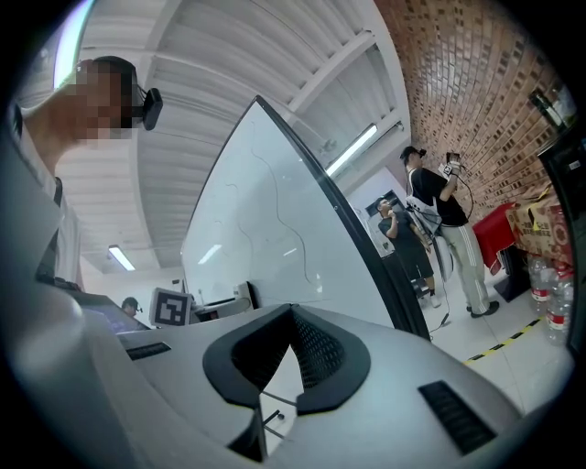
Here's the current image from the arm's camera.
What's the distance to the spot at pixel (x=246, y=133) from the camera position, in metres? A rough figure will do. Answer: The depth is 0.37 metres.
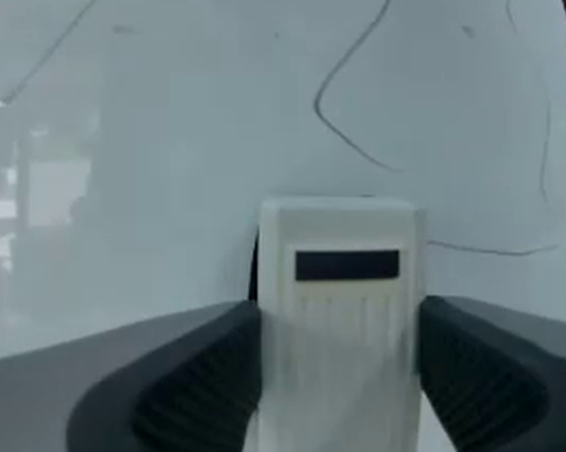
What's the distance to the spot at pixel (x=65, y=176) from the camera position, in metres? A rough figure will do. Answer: The depth is 0.11 metres.
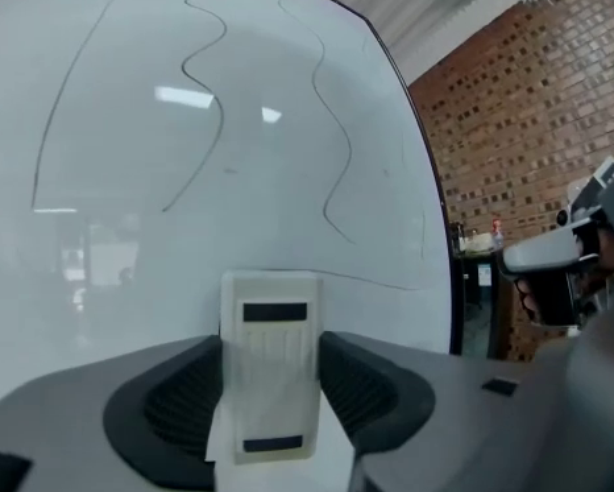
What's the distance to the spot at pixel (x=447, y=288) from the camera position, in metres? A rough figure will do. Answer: The depth is 0.30 metres.
